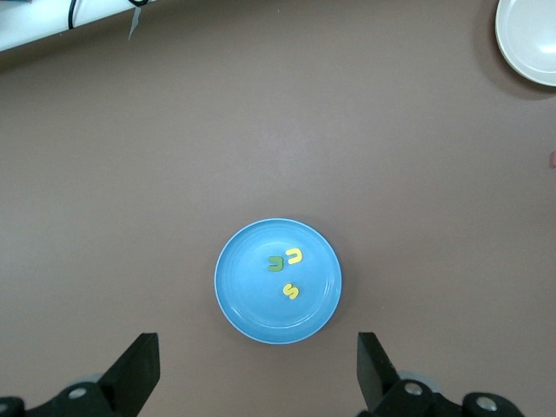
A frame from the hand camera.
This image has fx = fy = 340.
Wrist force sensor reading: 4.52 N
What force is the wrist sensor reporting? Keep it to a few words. 4.52 N
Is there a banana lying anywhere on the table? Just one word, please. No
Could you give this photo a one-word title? Letters
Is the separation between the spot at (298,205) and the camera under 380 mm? no
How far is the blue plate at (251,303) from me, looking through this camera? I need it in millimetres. 542
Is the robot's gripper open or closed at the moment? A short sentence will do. The gripper is open, with its two black fingers spread wide apart.
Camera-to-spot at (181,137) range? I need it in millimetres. 549
